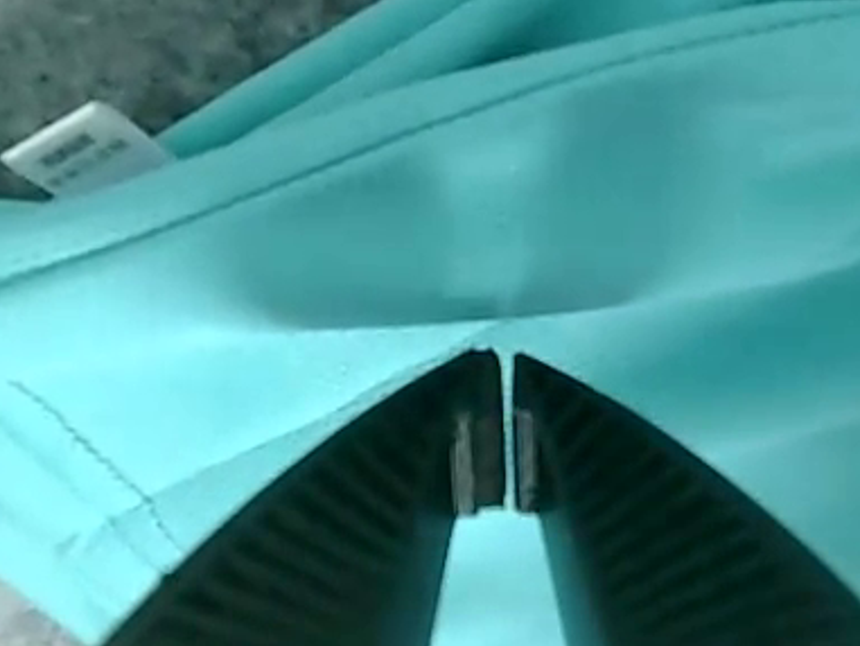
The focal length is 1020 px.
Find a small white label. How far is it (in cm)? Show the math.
Position in the image: (84, 150)
Endpoints: (15, 173), (141, 128)
Apparent span = √((141 − 15)² + (173 − 128)²) = 134 px
Physical span ≈ 1.7 cm
Depth = focal length × physical span / apparent span = 1020 × 1.7 / 134 = 12.9 cm
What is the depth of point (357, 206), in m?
0.12
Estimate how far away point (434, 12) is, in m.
0.12
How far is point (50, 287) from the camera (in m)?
0.12
